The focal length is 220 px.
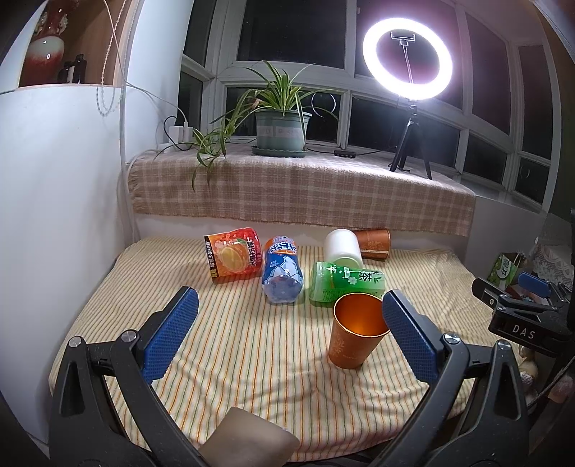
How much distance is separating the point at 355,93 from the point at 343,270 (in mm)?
1064

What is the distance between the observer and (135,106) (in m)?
0.40

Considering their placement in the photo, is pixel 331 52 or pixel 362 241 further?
pixel 331 52

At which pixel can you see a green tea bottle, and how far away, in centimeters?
[344, 282], 32.4 centimeters

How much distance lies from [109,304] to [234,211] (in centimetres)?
32.4

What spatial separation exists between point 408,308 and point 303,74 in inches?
47.02

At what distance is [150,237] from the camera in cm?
48.8

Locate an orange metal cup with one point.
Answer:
[353, 332]

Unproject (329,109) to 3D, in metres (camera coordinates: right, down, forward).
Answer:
(0.221, -0.642, 1.069)

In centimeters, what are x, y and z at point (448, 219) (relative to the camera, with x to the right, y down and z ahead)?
(43.0, -2.2, 48.4)

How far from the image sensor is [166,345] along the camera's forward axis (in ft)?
0.23

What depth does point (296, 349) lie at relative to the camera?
10.41 inches

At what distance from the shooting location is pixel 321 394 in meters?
0.20

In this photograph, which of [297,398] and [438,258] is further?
[438,258]

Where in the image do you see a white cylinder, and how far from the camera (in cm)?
[341, 248], 39.0 cm

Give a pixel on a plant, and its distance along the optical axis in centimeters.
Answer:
[282,125], 48.6 centimeters

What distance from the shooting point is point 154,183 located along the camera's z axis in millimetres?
437

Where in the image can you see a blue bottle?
[282,274]

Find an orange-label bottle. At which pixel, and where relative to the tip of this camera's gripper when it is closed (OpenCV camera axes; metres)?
(233, 258), offset (-0.092, 0.017, 0.231)

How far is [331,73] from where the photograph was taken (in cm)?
94.1

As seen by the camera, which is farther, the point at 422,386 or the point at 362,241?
the point at 362,241

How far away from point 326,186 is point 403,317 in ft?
1.28

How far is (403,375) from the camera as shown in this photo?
0.22 m
